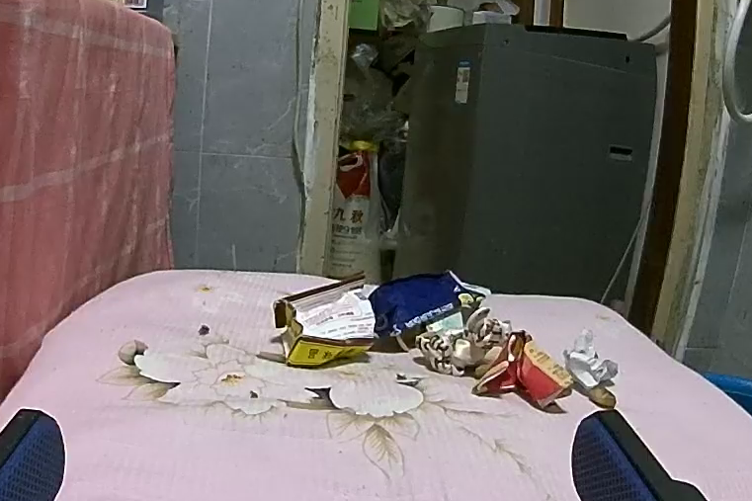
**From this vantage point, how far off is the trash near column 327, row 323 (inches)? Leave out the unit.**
15.2

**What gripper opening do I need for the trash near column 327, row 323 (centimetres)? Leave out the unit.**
6.2

